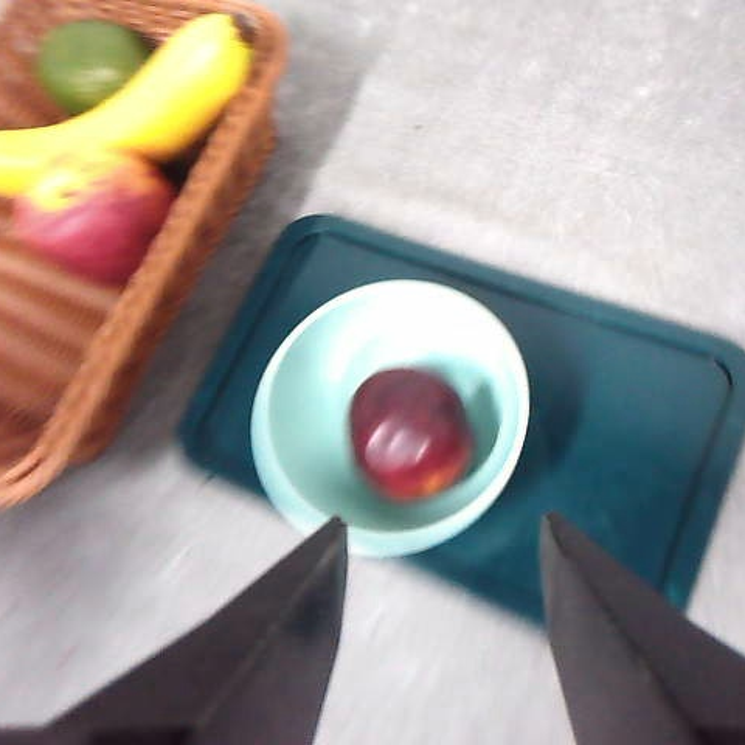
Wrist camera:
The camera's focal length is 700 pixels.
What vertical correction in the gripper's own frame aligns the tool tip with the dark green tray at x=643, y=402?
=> down: 65 mm
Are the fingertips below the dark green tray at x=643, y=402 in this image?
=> yes
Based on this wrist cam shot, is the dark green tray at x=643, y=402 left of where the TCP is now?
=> no
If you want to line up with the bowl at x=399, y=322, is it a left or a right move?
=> left
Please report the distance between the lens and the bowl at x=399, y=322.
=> 340 mm
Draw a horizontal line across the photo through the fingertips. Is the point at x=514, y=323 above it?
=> yes
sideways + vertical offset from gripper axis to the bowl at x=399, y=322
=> left: 20 mm, then down: 29 mm
